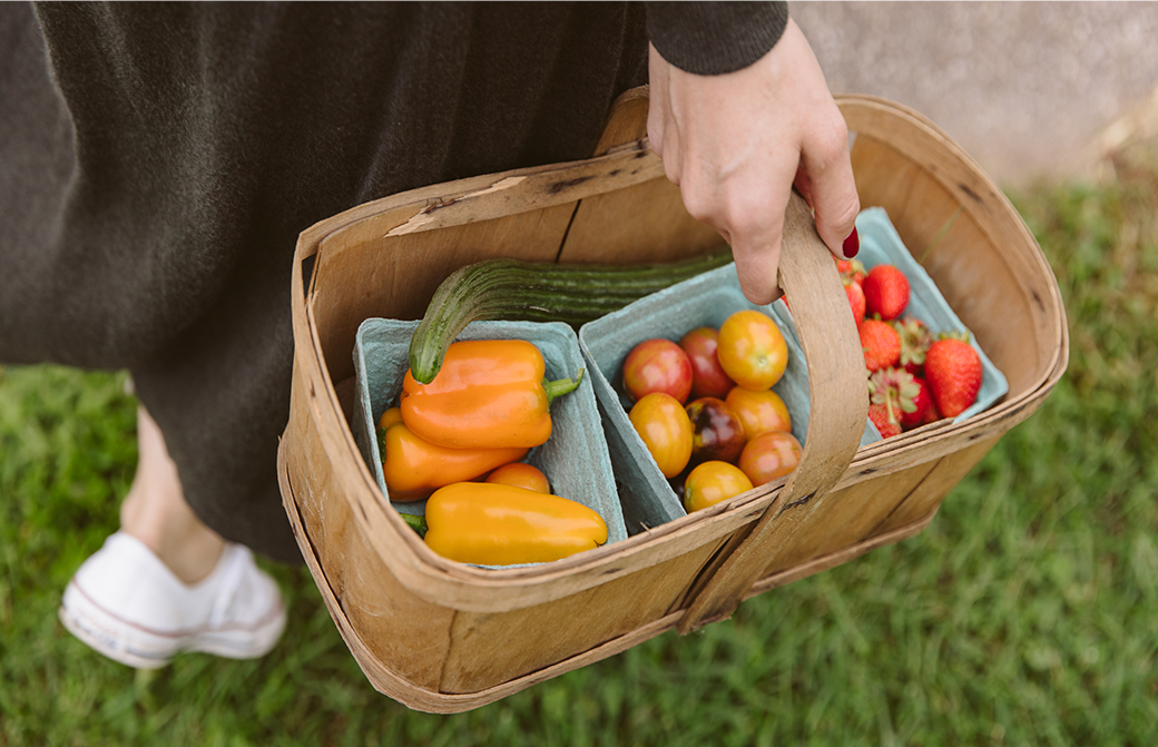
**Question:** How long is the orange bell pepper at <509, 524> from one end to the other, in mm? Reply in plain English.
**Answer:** Taking its longest dimension, the orange bell pepper at <509, 524> measures about 106 millimetres.

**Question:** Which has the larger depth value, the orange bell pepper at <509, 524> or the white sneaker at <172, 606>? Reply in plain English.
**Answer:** Between the white sneaker at <172, 606> and the orange bell pepper at <509, 524>, the one that lies farther from the camera is the white sneaker.

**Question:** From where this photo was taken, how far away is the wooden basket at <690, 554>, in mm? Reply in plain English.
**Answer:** In this image, the depth of the wooden basket at <690, 554> is roughly 601 millimetres.

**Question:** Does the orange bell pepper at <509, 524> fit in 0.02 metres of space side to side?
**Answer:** no

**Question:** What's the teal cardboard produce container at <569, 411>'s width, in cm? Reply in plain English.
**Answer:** The breadth of the teal cardboard produce container at <569, 411> is about 12.6 centimetres.

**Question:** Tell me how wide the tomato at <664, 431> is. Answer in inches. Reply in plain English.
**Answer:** The estimated width of the tomato at <664, 431> is 1.2 inches.

